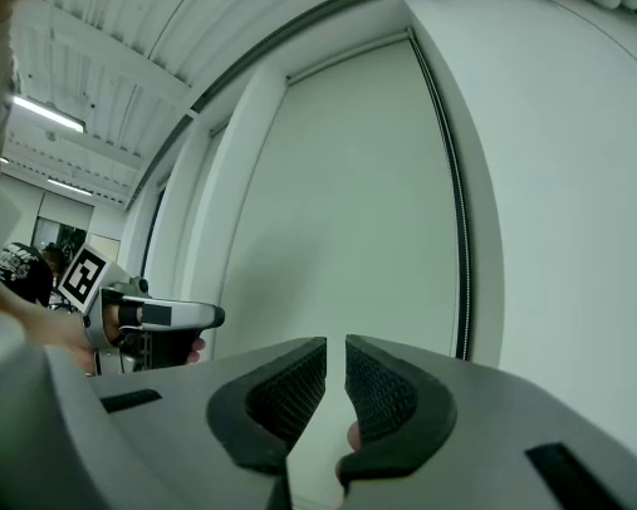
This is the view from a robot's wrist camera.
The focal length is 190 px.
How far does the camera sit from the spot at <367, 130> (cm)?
61.7
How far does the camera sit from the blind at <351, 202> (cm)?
56.4
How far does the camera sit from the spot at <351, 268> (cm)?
51.1
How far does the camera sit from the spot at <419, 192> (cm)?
46.6
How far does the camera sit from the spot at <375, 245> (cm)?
49.3
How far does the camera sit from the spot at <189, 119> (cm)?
139.2
